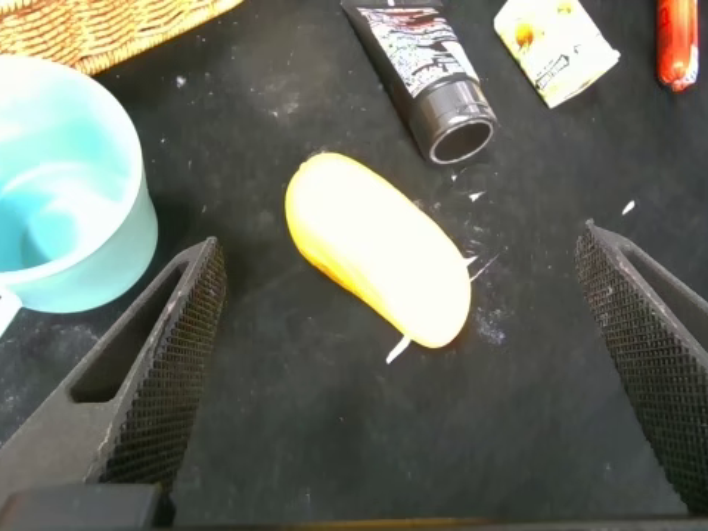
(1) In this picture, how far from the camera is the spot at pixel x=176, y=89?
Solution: around 27.6 cm
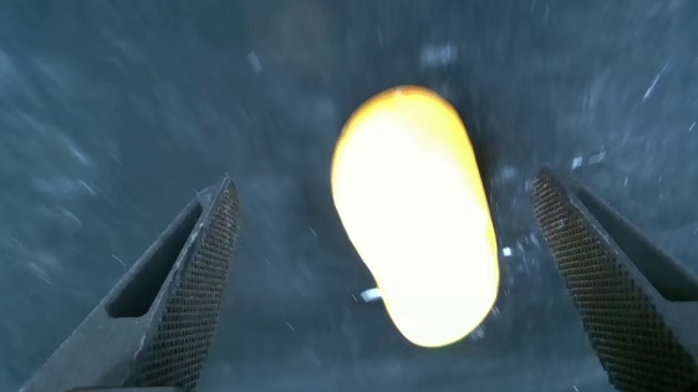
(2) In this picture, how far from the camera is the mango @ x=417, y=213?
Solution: around 14.7 cm
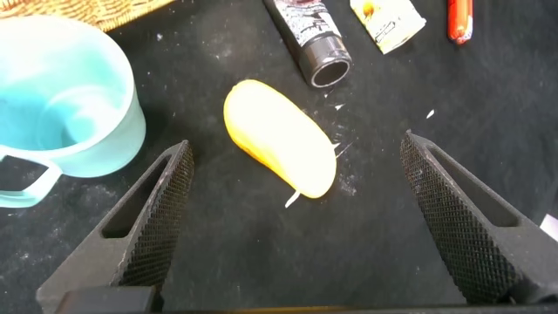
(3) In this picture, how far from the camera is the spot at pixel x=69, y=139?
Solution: around 22.4 cm
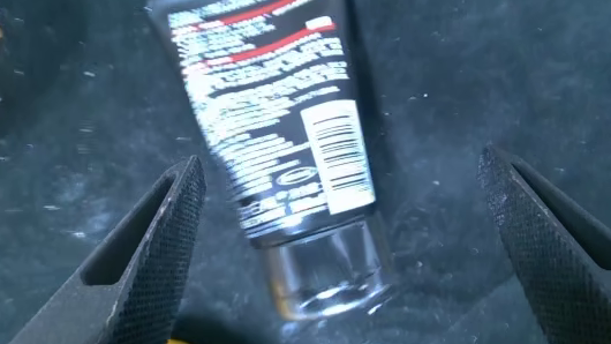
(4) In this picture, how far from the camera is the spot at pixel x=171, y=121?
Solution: around 15.5 cm
